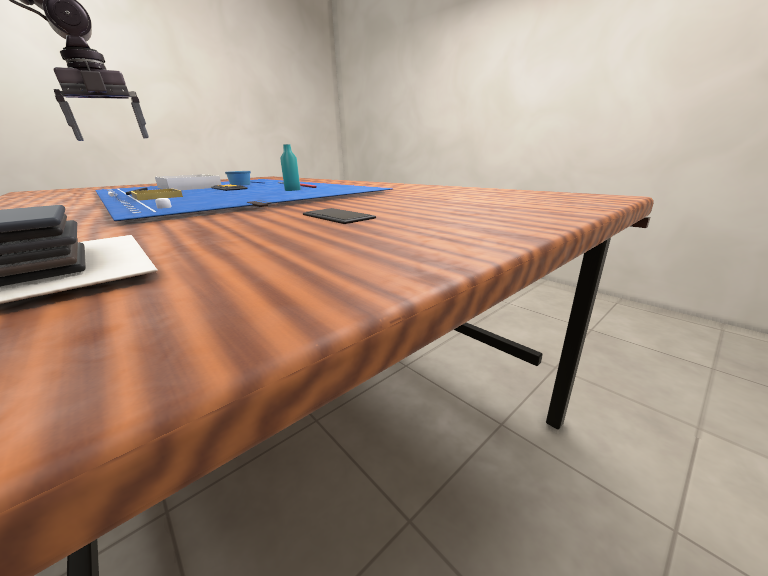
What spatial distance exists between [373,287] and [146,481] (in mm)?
189

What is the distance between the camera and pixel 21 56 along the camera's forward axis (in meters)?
1.94

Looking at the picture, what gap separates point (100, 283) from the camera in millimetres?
304

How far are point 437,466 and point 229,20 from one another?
349.0 cm

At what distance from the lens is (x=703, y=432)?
1013mm

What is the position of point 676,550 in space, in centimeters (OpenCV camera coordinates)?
(66.8, 59.9, 71.7)

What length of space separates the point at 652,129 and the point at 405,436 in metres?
1.97

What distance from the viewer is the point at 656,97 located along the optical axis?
5.232ft

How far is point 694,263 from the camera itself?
1.66 m

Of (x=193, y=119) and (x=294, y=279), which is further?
(x=193, y=119)

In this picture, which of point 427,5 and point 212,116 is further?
point 212,116

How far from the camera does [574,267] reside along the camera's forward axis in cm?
210.1

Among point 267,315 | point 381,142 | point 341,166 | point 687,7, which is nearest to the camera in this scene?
point 267,315

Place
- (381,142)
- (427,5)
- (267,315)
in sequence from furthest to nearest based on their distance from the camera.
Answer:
(381,142) > (427,5) > (267,315)

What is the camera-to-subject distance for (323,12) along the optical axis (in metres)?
3.05

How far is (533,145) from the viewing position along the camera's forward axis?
208.2 cm

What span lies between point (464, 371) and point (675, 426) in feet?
2.28

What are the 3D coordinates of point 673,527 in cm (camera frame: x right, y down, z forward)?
(70.1, 58.0, 76.1)

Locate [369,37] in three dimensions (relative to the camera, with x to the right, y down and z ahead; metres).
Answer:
(-0.132, -2.273, 2.849)

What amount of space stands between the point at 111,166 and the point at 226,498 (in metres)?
2.64

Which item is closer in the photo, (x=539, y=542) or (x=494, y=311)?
(x=539, y=542)

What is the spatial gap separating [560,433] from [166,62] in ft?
11.20

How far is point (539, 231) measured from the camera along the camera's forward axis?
1.504 ft
